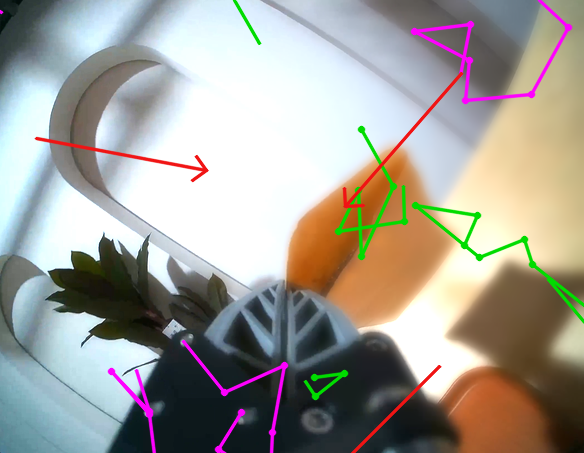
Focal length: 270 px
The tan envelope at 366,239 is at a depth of 0.5 feet.
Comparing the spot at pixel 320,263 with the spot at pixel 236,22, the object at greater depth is the spot at pixel 236,22.
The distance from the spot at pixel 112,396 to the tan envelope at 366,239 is 7.1 feet.
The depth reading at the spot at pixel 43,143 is 3.8 feet.
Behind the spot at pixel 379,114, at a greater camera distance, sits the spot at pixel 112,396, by 0.8 feet.
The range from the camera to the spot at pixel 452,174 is 4.5 feet.
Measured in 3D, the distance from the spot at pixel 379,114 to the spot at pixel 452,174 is 1.7 feet.
